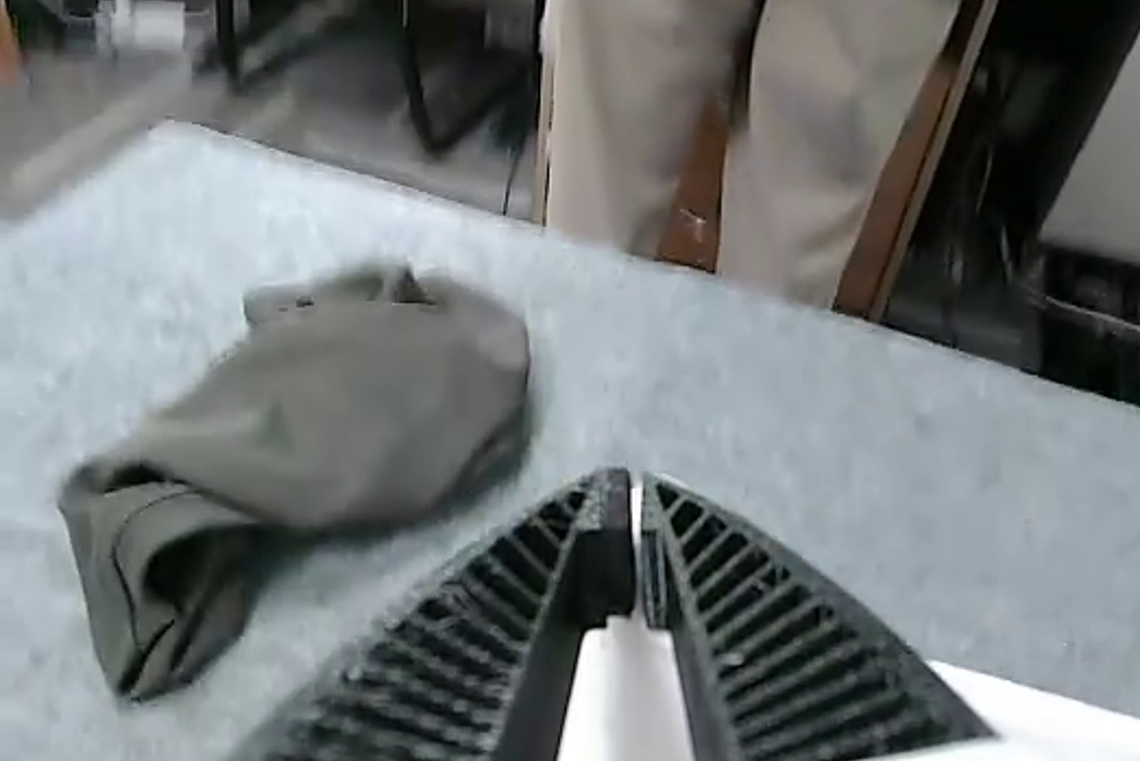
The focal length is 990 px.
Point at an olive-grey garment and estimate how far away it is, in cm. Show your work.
Position in the image: (371, 391)
Edge pixels: (81, 586), (487, 299)
Size in the image = sqrt((487 - 81)^2 + (586 - 299)^2) = 497 px
Physical size ≈ 22.1 cm
Distance = focal length * physical size / size in the image = 990 * 22.1 / 497 = 44.0 cm
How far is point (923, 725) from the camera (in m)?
0.085
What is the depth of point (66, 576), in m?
0.435
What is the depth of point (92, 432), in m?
0.493
